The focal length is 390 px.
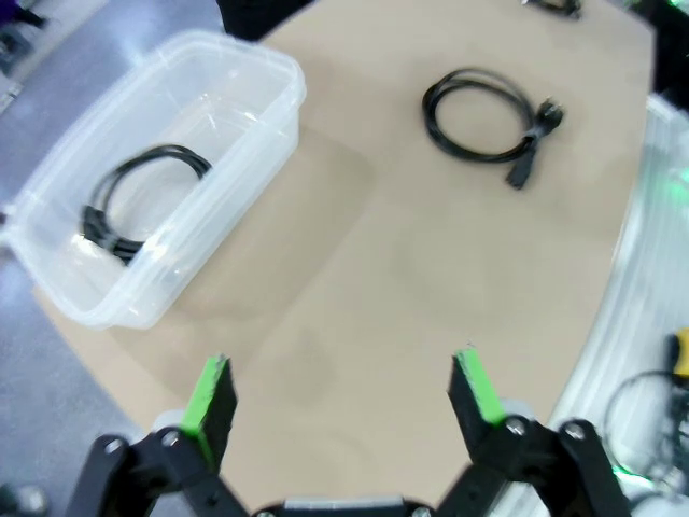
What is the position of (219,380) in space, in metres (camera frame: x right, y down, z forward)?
(-0.041, 0.039, 0.121)

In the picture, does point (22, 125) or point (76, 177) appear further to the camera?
point (22, 125)

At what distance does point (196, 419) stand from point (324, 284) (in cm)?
29.9

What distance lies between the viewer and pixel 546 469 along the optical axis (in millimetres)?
87

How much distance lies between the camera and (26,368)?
4.173ft

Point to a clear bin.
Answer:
(269, 97)

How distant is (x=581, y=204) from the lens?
16.71 inches

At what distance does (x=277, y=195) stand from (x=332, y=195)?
0.063 m

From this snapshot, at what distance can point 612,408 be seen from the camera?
46.4 cm

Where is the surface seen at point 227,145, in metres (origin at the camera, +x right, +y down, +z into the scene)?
(-0.145, -0.149, 0.460)

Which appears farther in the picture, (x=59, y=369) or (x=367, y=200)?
(x=59, y=369)

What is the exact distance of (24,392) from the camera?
1234 mm

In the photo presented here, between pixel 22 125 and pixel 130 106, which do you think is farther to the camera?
pixel 22 125

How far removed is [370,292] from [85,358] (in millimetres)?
336

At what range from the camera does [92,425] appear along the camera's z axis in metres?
1.194

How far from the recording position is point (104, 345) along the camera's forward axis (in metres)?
0.378

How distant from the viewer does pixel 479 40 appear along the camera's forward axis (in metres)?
0.534

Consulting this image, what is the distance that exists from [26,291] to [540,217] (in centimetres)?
199.5
